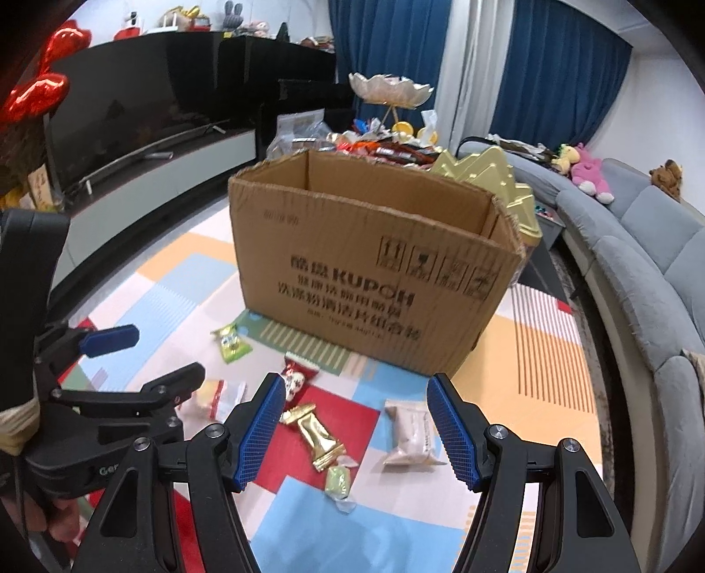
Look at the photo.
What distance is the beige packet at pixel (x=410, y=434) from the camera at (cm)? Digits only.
18.5
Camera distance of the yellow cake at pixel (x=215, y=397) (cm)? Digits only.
20.3
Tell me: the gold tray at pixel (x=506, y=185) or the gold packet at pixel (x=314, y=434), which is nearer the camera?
gold packet
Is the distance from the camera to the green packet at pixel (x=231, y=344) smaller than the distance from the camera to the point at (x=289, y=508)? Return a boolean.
False
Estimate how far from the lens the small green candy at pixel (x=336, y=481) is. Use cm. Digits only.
16.9
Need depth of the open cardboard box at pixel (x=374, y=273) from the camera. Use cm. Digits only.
19.5
